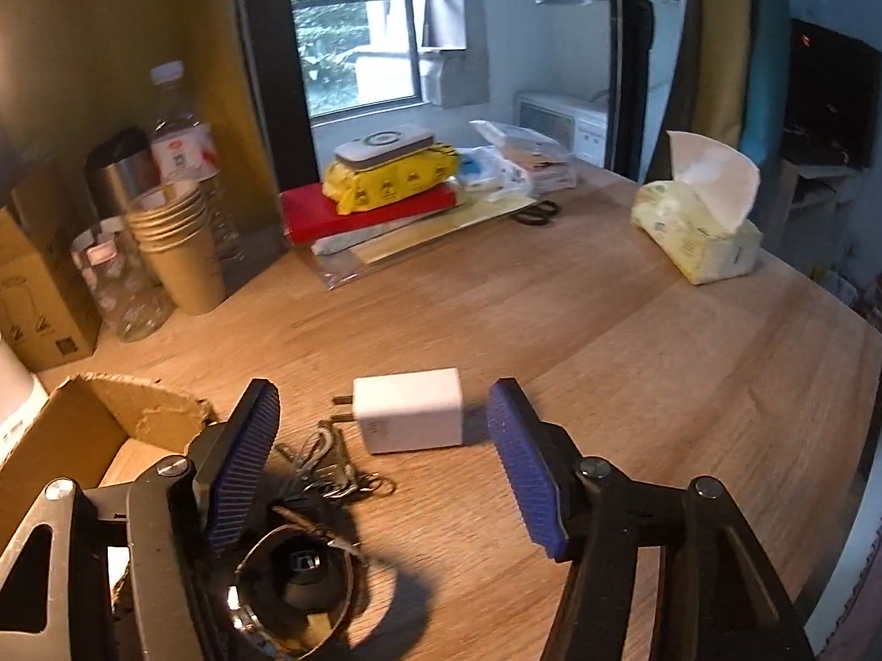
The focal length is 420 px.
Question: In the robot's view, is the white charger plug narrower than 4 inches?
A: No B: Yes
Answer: B

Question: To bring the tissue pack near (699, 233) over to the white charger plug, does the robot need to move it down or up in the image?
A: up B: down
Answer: B

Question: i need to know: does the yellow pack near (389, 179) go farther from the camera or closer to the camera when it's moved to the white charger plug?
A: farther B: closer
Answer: B

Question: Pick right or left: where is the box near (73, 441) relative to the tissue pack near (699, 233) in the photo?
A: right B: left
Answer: B

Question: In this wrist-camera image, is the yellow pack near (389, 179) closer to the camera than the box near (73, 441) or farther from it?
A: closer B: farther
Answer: B

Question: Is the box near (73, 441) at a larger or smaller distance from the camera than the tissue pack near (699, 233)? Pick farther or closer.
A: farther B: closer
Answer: B

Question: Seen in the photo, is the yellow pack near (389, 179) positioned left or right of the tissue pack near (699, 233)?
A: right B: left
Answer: B

